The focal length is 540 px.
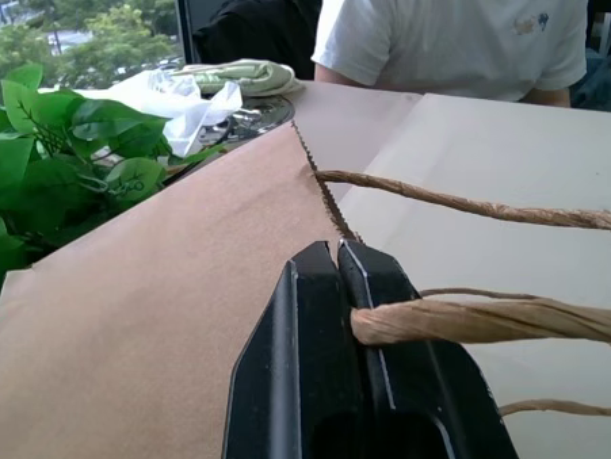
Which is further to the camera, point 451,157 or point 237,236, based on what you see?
point 451,157

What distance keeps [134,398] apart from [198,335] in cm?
2.1

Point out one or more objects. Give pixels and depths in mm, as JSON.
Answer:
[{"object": "white shirt", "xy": [455, 0], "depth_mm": 843}]

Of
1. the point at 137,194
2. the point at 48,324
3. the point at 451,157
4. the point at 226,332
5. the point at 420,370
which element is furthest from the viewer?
the point at 451,157

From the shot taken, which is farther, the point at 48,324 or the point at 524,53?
the point at 524,53

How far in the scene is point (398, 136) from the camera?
566 mm

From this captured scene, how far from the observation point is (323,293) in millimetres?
72

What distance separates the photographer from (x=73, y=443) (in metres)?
0.122

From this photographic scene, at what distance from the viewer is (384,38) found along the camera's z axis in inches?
33.05

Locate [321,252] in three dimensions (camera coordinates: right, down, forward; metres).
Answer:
(0.003, 0.004, 0.092)

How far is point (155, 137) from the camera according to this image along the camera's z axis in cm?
46.3

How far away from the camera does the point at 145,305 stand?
0.143 m

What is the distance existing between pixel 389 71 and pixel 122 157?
22.19 inches

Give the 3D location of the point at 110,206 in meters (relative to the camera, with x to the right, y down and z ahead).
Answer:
(-0.150, -0.018, 0.405)

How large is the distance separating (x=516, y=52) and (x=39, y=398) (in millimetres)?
933

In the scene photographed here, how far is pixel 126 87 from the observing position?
0.649 meters

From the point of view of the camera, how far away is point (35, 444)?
0.127 metres

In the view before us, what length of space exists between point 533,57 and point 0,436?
0.966 metres
